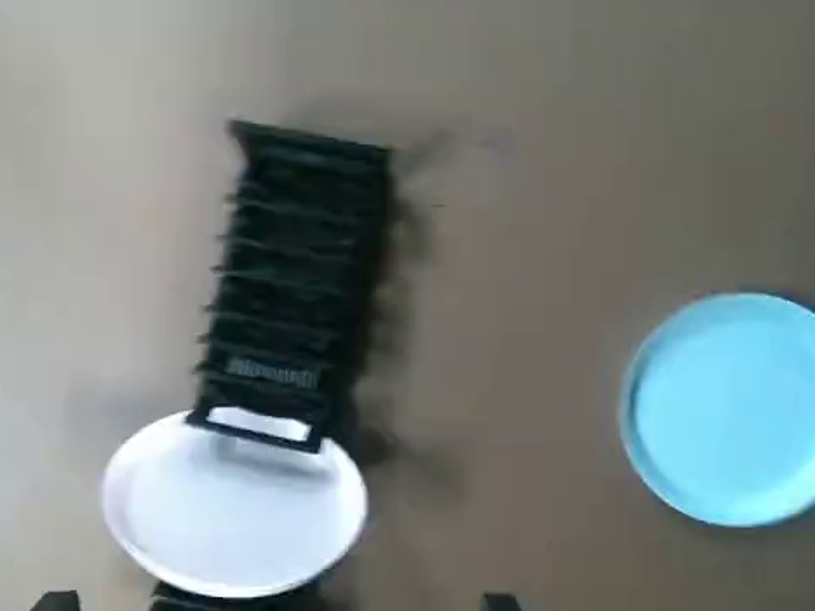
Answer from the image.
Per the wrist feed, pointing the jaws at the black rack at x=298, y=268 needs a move up.
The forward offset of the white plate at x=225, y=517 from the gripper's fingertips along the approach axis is 32 cm.
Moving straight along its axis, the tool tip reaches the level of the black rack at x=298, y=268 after 38 cm.
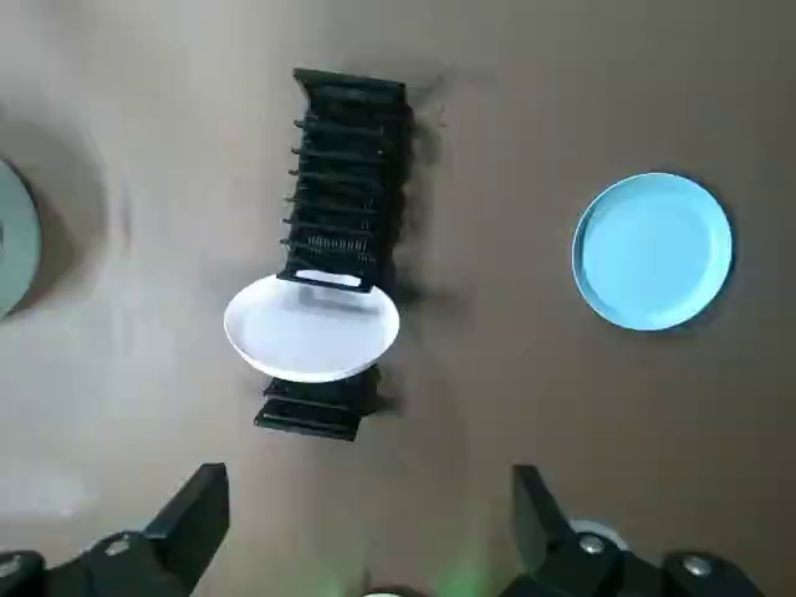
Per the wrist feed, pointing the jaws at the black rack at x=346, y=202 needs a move up.
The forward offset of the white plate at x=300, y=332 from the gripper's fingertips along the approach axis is 37 cm.
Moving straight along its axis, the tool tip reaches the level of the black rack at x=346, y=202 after 42 cm.
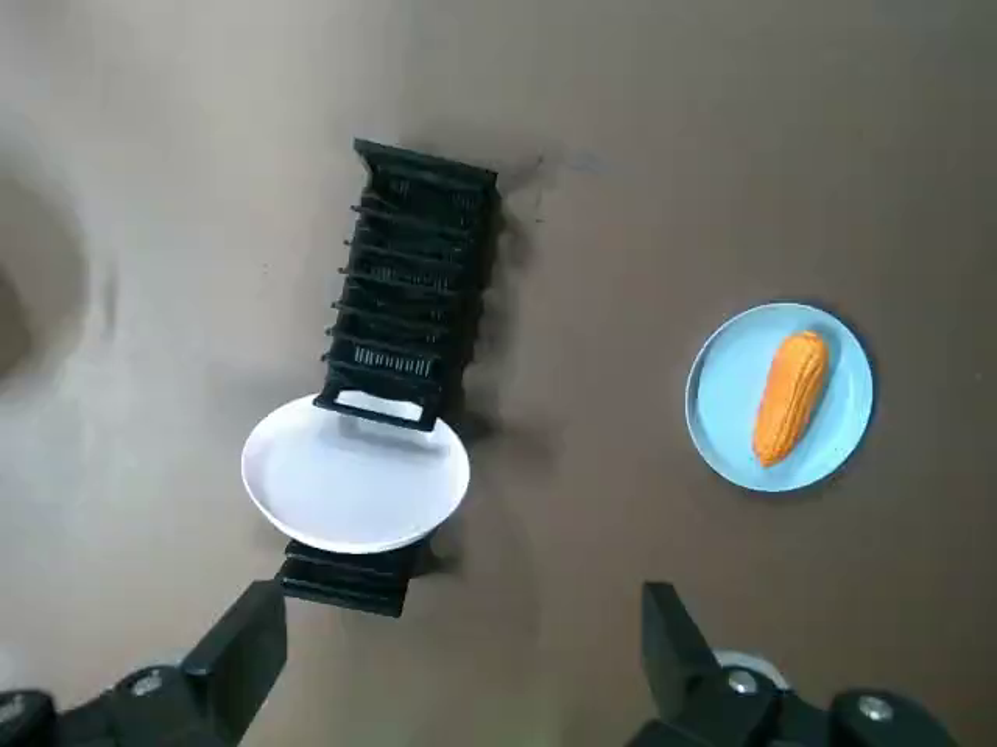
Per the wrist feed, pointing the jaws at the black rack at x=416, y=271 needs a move up.
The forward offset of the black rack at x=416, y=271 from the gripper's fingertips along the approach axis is 40 cm.
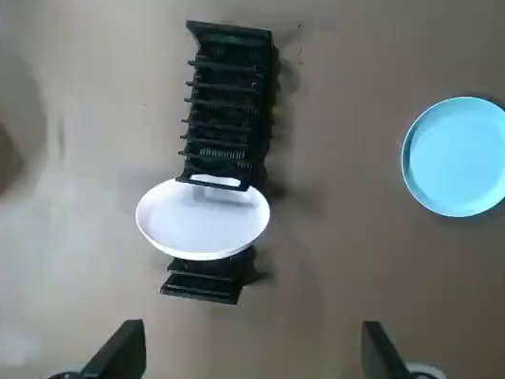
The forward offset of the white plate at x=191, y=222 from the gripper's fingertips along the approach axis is 37 cm.
